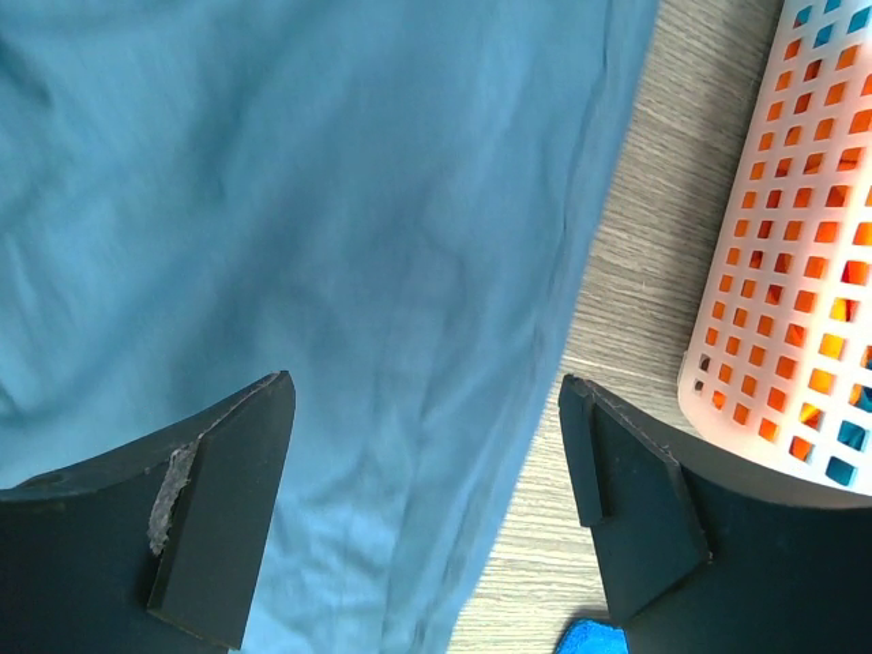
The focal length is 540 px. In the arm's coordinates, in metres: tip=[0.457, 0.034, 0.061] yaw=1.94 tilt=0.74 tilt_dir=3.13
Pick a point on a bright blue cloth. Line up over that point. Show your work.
Bright blue cloth: at (586, 630)
Going straight down, the gripper lands at: (395, 358)
Gap right in the picture ≈ 0.092 m
Gap up in the picture ≈ -0.140 m
Picture right, in the arm's axes = (cos(yaw), sin(yaw)) = (cos(1.94), sin(1.94)) = (-0.361, 0.933)
Picture up, in the arm's axes = (-sin(yaw), cos(yaw)) = (-0.933, -0.361)
Move = gap right * picture right + gap up * picture up = 0.092 * (-0.361, 0.933) + (-0.140) * (-0.933, -0.361) = (0.097, 0.136) m
New position = tip + move = (0.457, 0.034) + (0.097, 0.136) = (0.554, 0.170) m
Length of the move = sqrt(0.097^2 + 0.136^2) = 0.167 m
Lined up before the move (within 0.02 m)? 0.167 >= 0.02, so no
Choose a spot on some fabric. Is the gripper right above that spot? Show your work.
Fabric: at (346, 194)
Going straight down, the gripper lands at: (395, 358)
Gap right in the picture ≈ -0.014 m
Gap up in the picture ≈ 0.055 m
Picture right, in the arm's axes = (cos(yaw), sin(yaw)) = (cos(1.94), sin(1.94)) = (-0.361, 0.933)
Picture up, in the arm's axes = (-sin(yaw), cos(yaw)) = (-0.933, -0.361)
Move = gap right * picture right + gap up * picture up = -0.014 * (-0.361, 0.933) + 0.055 * (-0.933, -0.361) = (-0.046, -0.033) m
New position = tip + move = (0.457, 0.034) + (-0.046, -0.033) = (0.411, 0.001) m
Length of the move = sqrt((-0.046)^2 + (-0.033)^2) = 0.057 m
Lined up (within 0.02 m)? 0.057 >= 0.02, so no
